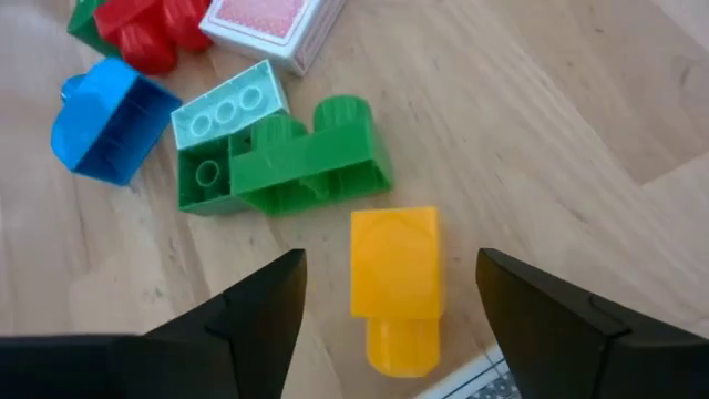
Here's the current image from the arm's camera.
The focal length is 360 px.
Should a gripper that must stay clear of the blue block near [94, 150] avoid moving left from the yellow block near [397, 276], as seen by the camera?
yes

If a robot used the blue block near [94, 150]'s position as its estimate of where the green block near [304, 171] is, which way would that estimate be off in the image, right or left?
left

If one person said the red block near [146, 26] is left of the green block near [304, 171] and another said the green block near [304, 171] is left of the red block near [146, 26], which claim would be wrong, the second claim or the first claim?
the second claim

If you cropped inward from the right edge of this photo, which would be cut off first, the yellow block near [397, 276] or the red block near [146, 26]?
the yellow block

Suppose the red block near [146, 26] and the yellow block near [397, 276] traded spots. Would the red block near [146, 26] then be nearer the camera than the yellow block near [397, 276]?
yes

